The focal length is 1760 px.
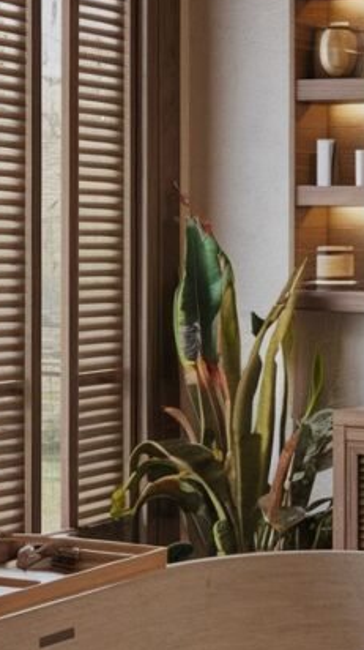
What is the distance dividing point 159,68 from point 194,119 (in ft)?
0.92

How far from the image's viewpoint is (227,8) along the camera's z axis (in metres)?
5.78

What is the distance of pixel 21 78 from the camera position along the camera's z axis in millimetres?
4984

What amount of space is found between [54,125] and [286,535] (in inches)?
57.2

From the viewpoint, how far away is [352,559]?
4201mm

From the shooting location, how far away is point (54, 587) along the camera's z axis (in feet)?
11.6

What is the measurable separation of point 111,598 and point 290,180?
2.29 metres

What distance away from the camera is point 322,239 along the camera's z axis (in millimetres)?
5764

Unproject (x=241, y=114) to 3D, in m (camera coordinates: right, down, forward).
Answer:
(0.20, -0.69, 5.77)

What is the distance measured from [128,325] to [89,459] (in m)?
0.46

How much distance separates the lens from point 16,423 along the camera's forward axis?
500 centimetres

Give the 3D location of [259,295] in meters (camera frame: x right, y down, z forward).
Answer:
(0.25, -0.10, 5.77)

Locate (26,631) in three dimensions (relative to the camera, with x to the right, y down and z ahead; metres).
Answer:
(-0.30, 0.60, 3.44)

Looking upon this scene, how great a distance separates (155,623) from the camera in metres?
3.87

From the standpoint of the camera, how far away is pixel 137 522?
5.68 m

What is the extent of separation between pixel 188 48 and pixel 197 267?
0.84m

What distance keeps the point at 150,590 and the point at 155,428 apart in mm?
1875

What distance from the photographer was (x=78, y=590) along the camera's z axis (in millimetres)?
3620
